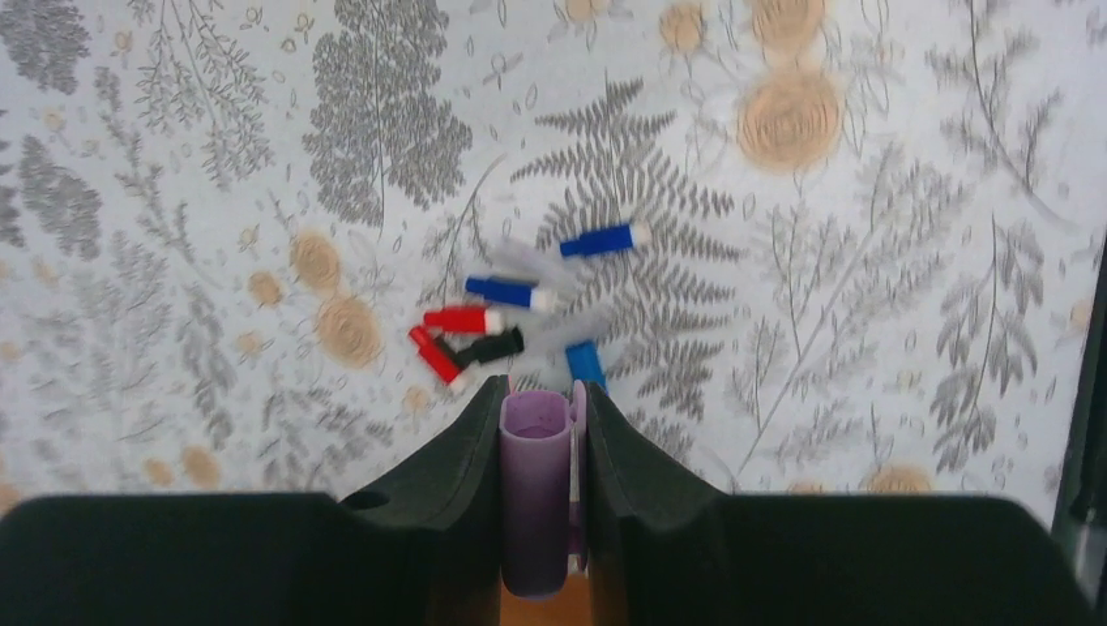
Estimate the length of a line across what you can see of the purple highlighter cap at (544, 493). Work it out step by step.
Physical size ~ 1.3 cm
Opposite edges: (503, 493), (568, 494)
Apparent size = sqrt((568 - 503)**2 + (494 - 493)**2) = 65 px
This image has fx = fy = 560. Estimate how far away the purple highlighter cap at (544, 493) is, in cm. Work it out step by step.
Depth = focal length * physical size / apparent size = 560 * 1.3 / 65 = 11.2 cm
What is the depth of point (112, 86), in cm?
30.0
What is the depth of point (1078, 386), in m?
0.225
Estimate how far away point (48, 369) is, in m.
0.373
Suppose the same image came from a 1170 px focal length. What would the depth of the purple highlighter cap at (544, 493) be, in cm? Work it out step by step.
Depth = focal length * physical size / apparent size = 1170 * 1.3 / 65 = 23.4 cm
